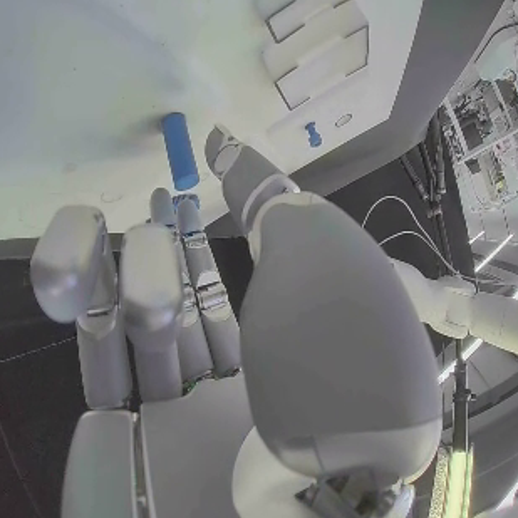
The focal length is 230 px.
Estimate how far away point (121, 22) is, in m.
0.071
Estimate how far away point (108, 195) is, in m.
0.186
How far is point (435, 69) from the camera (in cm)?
20.1
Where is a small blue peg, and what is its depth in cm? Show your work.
Pixel: (180, 151)
Edges: (171, 113), (188, 190)
Size in pixels = sqrt((188 - 171)^2 + (190 - 113)^2) = 79 px
True size ≈ 4.4 cm
Depth = focal length * true size / size in pixels = 230 * 4.4 / 79 = 12.8 cm
